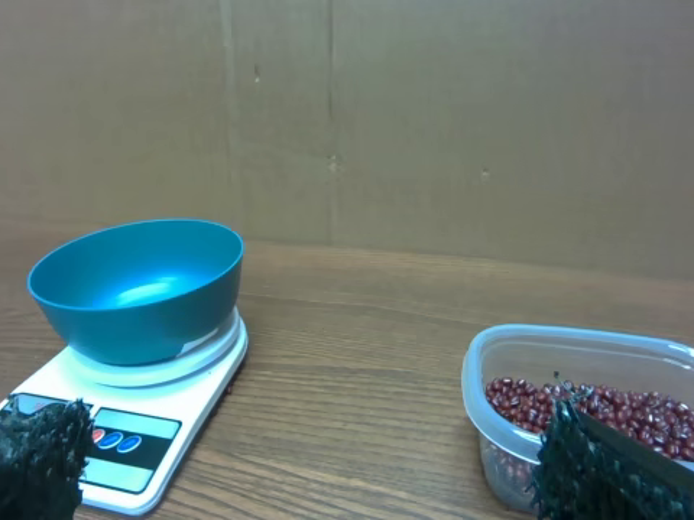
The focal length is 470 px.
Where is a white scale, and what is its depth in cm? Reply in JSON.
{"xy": [155, 399], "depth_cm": 34.4}
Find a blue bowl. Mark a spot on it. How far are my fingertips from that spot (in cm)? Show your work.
Where the fingertips would meet: at (319, 430), depth ≈ 9.5 cm
Blue bowl: at (132, 288), depth ≈ 45.0 cm
Ahead = object depth - fingertip depth = 45.0 - 9.5 = 35.5 cm
Right of the fingertips ≈ -18.0 cm
Down from the fingertips ≈ -0.6 cm
Straight-line distance = √(ahead² + right² + down²) = √(35.5² + (-18.0)² + (-0.6)²) = 39.8 cm
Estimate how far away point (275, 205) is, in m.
0.662
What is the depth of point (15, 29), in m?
0.667
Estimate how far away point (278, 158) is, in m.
0.632
